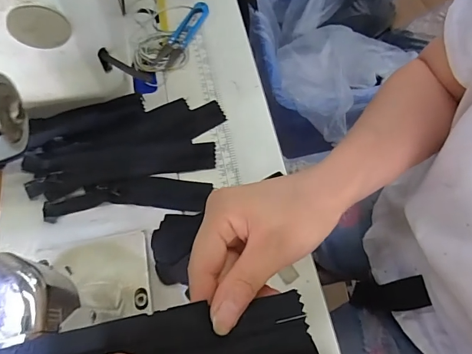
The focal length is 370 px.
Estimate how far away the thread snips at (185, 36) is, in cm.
48.9
